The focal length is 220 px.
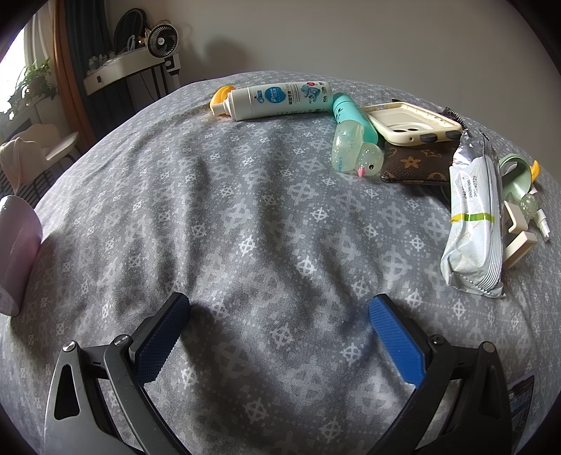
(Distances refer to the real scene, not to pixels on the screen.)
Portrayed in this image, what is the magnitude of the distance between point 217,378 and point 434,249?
0.422 feet

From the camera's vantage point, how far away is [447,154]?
111 mm

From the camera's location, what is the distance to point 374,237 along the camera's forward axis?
0.110m

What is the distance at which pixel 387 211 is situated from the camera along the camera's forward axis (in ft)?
0.399

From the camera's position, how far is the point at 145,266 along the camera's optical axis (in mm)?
102

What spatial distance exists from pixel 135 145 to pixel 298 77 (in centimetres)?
30.1

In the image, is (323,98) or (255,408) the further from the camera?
(323,98)

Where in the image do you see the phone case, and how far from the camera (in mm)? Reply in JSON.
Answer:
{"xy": [414, 122], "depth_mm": 158}

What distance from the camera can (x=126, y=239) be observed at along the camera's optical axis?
115mm

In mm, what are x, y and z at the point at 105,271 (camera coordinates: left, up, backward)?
(105, -24, -99)

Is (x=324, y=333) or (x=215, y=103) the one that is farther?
(x=215, y=103)

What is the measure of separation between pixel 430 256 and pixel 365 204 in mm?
52

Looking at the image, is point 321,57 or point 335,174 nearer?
point 335,174

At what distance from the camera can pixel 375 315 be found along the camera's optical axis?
0.079 m

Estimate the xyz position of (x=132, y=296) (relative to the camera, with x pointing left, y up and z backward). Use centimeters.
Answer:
(7.5, -3.3, -9.0)

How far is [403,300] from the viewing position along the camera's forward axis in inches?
3.35

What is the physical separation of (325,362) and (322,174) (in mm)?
120

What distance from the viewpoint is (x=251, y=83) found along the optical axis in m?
0.309
